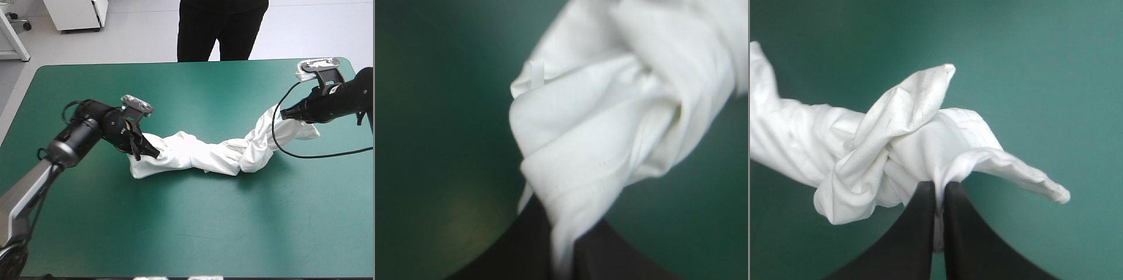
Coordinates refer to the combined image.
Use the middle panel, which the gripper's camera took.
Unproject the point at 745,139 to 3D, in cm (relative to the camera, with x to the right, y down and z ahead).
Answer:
(15.6, 1.2, 24.4)

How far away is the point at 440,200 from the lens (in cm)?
26.0

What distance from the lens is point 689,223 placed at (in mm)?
249

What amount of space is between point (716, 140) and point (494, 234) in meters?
0.209

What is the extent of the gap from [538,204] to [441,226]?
0.205 meters

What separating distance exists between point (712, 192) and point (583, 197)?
19.6 centimetres

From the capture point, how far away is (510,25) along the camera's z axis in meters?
0.240

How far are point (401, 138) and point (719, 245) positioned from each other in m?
0.291

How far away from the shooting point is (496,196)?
0.844 feet

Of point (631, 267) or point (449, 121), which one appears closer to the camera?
point (631, 267)

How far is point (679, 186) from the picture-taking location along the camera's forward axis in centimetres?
24.8

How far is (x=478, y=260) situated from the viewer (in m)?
0.066

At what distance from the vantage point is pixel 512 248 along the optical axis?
0.232 ft

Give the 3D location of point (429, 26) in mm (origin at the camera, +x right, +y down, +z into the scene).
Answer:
(-108, -83, 243)

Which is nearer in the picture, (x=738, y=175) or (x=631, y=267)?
(x=631, y=267)

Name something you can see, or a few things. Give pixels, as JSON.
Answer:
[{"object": "T-shirt", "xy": [607, 146]}]

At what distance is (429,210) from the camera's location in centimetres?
26.1

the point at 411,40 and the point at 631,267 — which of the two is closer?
the point at 631,267
